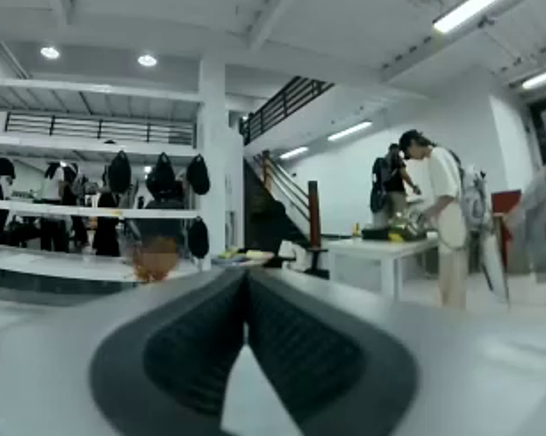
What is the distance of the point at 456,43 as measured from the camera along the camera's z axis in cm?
243.9

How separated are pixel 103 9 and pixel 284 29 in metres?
1.91

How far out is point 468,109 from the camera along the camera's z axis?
3.50 m

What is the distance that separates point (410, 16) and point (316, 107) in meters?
2.92

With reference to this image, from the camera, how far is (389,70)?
128.38 inches

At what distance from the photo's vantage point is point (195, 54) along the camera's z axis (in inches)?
90.31

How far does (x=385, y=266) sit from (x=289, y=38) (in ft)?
8.21

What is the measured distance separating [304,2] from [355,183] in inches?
153.37

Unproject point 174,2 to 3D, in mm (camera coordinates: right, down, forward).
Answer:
(-886, -1934, 1799)

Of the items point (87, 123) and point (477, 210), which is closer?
point (477, 210)

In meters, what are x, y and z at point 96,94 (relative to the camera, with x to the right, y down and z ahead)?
(-1.264, -0.818, 1.510)

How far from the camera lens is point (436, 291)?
9.728ft

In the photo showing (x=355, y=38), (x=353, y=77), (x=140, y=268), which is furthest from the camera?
(x=353, y=77)

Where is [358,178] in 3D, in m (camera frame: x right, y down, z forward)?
(1.728, -0.742, 5.295)

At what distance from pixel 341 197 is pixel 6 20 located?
19.971 ft

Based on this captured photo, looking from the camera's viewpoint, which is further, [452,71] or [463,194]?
[452,71]

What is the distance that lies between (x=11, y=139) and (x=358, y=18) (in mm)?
3271

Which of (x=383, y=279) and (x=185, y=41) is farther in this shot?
(x=185, y=41)

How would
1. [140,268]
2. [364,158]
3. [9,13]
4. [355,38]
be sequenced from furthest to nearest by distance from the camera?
[364,158] > [355,38] > [9,13] > [140,268]

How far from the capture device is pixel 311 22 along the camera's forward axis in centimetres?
226.9

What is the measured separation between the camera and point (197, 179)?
1.72 m

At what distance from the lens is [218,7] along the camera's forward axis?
1.95 m

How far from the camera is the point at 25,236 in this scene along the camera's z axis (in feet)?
7.59
